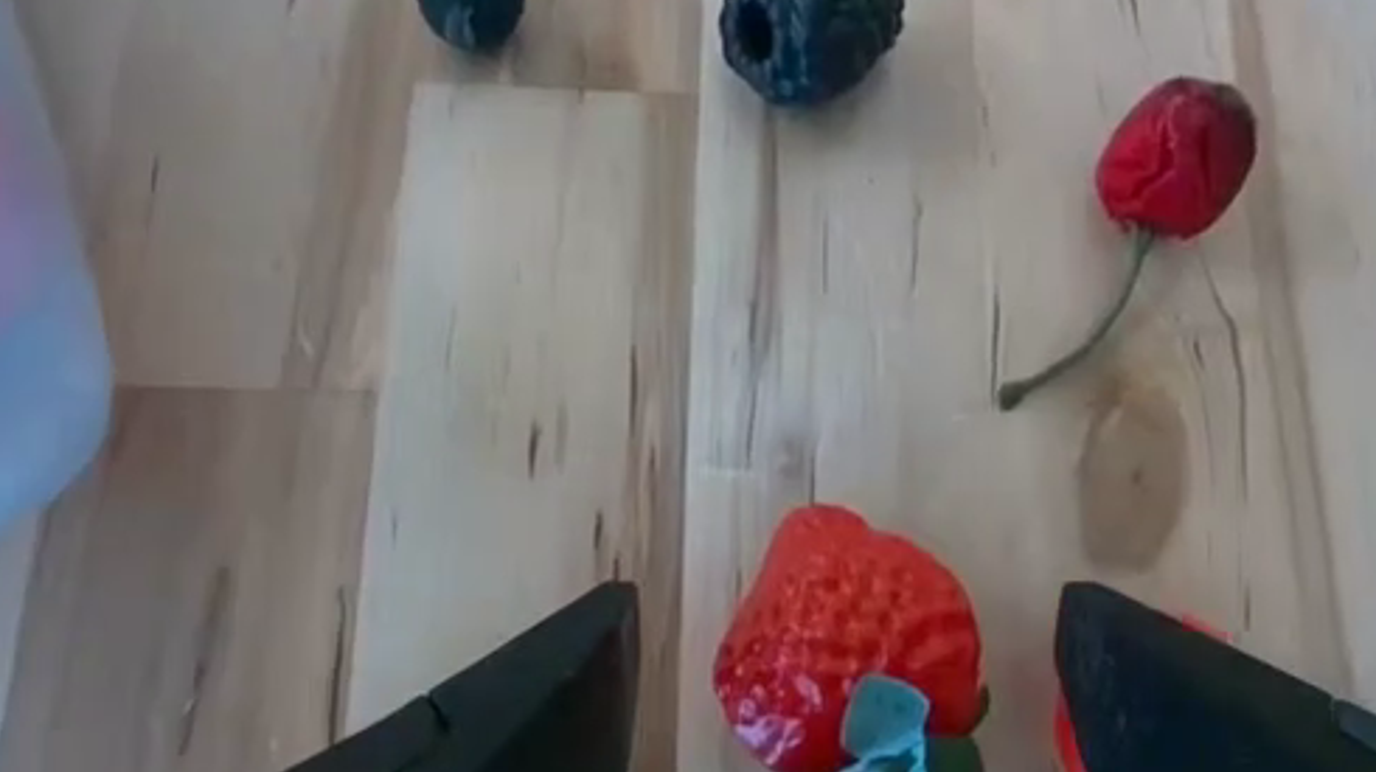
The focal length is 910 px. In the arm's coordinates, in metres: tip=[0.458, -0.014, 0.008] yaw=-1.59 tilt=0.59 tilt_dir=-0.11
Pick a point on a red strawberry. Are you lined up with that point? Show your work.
Red strawberry: at (855, 607)
Where the gripper would land: (868, 629)
Gap right in the image ~ -0.002 m
Gap up in the image ~ 0.002 m
Image right, in the arm's axes = (cos(yaw), sin(yaw)) = (cos(-1.59), sin(-1.59)) = (-0.019, -1.000)
Image up, in the arm's axes = (-sin(yaw), cos(yaw)) = (1.000, -0.019)
Move = gap right * image right + gap up * image up = -0.002 * (-0.019, -1.000) + 0.002 * (1.000, -0.019) = (0.002, 0.002) m
New position = tip + move = (0.458, -0.014) + (0.002, 0.002) = (0.460, -0.012) m
Distance to move = sqrt(0.002**2 + 0.002**2) = 0.003 m
Lined up (within 0.02 m)? 0.003 < 0.02, so yes
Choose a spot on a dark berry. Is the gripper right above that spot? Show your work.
Dark berry: at (812, 9)
Where the gripper would land: (868, 629)
Gap right in the image ~ -0.006 m
Gap up in the image ~ 0.084 m
Image right, in the arm's axes = (cos(yaw), sin(yaw)) = (cos(-1.59), sin(-1.59)) = (-0.019, -1.000)
Image up, in the arm's axes = (-sin(yaw), cos(yaw)) = (1.000, -0.019)
Move = gap right * image right + gap up * image up = -0.006 * (-0.019, -1.000) + 0.084 * (1.000, -0.019) = (0.084, 0.004) m
New position = tip + move = (0.458, -0.014) + (0.084, 0.004) = (0.542, -0.010) m
Distance to move = sqrt(0.084**2 + 0.004**2) = 0.084 m
Lined up (within 0.02 m)? 0.084 >= 0.02, so no
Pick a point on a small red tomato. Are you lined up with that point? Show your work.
Small red tomato: at (1175, 167)
Where the gripper would land: (868, 629)
Gap right in the image ~ 0.046 m
Gap up in the image ~ 0.064 m
Image right, in the arm's axes = (cos(yaw), sin(yaw)) = (cos(-1.59), sin(-1.59)) = (-0.019, -1.000)
Image up, in the arm's axes = (-sin(yaw), cos(yaw)) = (1.000, -0.019)
Move = gap right * image right + gap up * image up = 0.046 * (-0.019, -1.000) + 0.064 * (1.000, -0.019) = (0.063, -0.047) m
New position = tip + move = (0.458, -0.014) + (0.063, -0.047) = (0.521, -0.061) m
Distance to move = sqrt(0.063**2 + (-0.047)**2) = 0.079 m
Lined up (within 0.02 m)? 0.079 >= 0.02, so no
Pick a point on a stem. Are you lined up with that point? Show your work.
Stem: at (1012, 391)
Where the gripper would land: (868, 629)
Gap right in the image ~ 0.025 m
Gap up in the image ~ 0.036 m
Image right, in the arm's axes = (cos(yaw), sin(yaw)) = (cos(-1.59), sin(-1.59)) = (-0.019, -1.000)
Image up, in the arm's axes = (-sin(yaw), cos(yaw)) = (1.000, -0.019)
Move = gap right * image right + gap up * image up = 0.025 * (-0.019, -1.000) + 0.036 * (1.000, -0.019) = (0.036, -0.026) m
New position = tip + move = (0.458, -0.014) + (0.036, -0.026) = (0.494, -0.040) m
Distance to move = sqrt(0.036**2 + (-0.026)**2) = 0.044 m
Lined up (within 0.02 m)? 0.044 >= 0.02, so no
